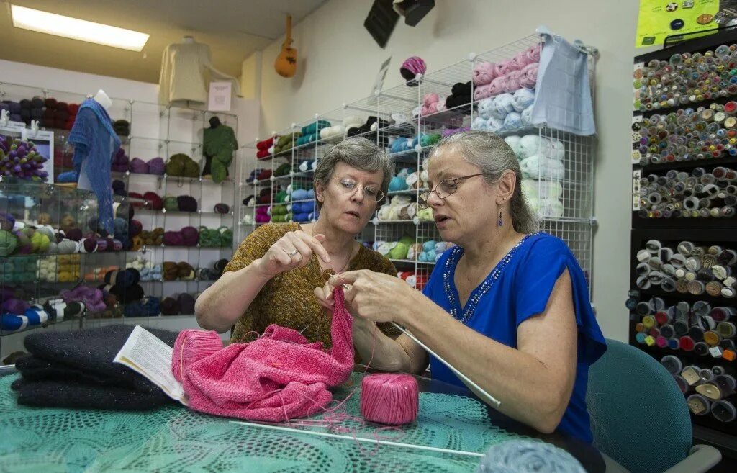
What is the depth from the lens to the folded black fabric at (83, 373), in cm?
101.0
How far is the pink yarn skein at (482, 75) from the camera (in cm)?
300.9
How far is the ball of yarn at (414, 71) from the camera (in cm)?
374.4
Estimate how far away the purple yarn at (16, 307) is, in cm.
304.9
